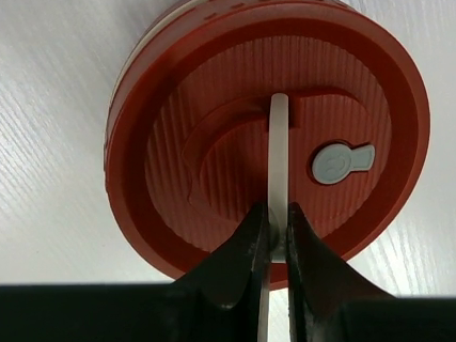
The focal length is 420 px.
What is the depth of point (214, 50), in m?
0.120
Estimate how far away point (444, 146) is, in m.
0.238
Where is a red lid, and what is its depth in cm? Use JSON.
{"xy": [186, 151], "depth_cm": 13.2}
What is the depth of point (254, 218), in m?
0.122
